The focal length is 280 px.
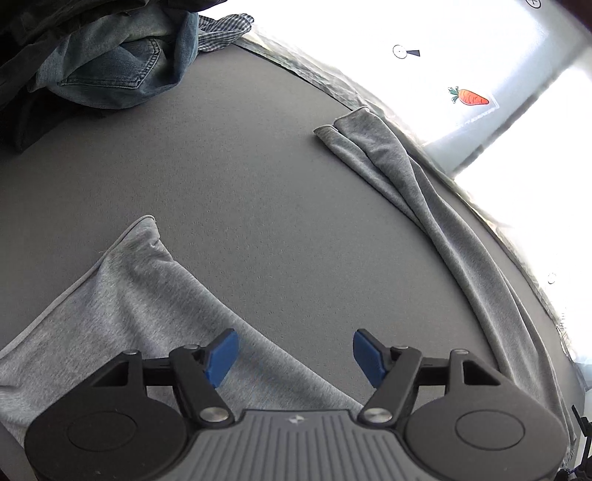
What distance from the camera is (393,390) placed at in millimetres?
70

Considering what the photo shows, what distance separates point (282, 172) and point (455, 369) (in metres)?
0.29

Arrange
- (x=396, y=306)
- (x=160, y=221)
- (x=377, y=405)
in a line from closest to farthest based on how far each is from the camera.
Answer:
(x=377, y=405) < (x=160, y=221) < (x=396, y=306)

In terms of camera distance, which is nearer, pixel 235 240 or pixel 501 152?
pixel 235 240

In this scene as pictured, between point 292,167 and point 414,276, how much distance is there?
0.673 ft

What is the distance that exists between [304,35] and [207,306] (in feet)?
1.83

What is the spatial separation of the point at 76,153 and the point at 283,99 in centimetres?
32.9

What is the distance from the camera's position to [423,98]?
38.8 cm

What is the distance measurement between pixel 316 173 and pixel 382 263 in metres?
0.14

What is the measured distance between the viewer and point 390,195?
0.36 metres

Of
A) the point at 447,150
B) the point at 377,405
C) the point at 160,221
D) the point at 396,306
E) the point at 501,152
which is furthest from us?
the point at 447,150

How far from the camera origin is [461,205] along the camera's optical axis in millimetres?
456

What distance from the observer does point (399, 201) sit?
1.194ft

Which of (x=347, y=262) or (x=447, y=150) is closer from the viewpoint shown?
(x=347, y=262)

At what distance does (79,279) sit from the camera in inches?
7.18

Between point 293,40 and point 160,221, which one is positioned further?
point 293,40

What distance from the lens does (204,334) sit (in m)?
0.20

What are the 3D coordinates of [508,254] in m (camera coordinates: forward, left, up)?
(0.465, -0.466, 0.029)

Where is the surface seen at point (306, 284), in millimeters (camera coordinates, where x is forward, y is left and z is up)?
(259, -11, -16)

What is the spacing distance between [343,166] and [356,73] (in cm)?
25.8

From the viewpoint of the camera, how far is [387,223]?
342mm

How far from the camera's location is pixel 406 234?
13.71 inches

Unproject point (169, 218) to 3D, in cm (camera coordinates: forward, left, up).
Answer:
(23.9, 12.1, 4.7)
